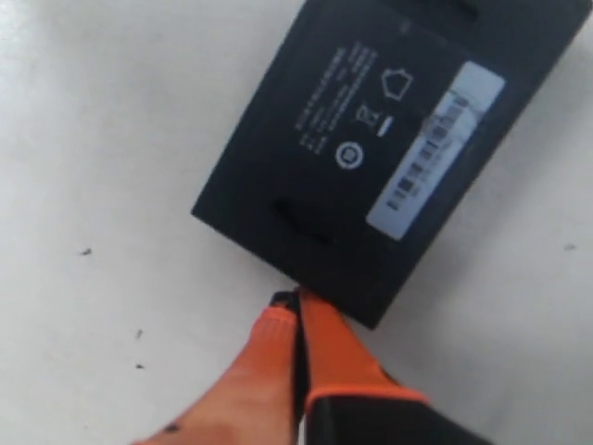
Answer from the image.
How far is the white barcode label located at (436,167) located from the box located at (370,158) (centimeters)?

about 1.4 cm

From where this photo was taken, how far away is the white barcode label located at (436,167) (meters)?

about 0.100 m

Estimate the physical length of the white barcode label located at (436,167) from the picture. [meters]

about 0.041 m

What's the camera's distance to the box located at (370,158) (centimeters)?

about 10.2 cm

